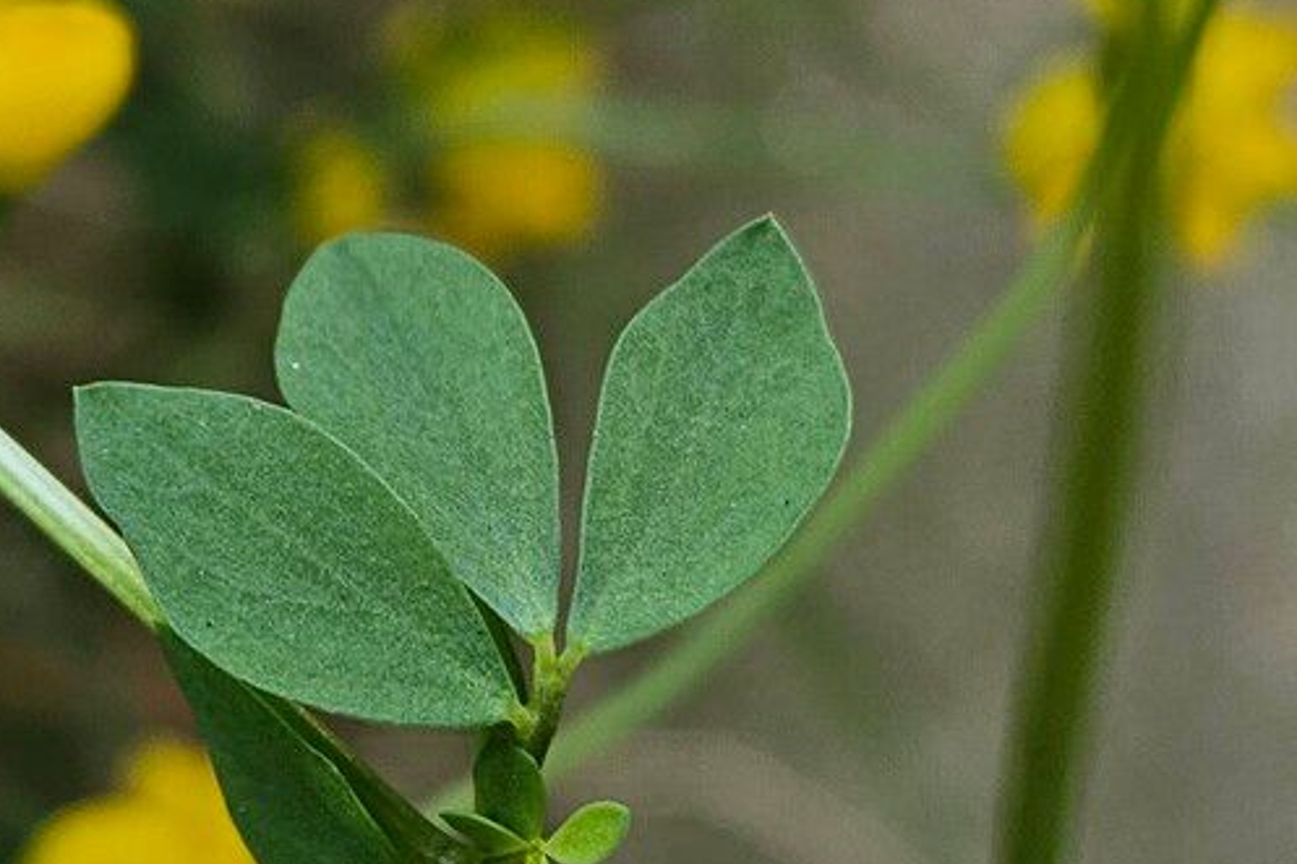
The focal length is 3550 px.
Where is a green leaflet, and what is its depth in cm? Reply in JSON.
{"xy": [285, 557], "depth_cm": 8.1}
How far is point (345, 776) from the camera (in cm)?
8.1
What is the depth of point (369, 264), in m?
0.089
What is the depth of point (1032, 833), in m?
0.072
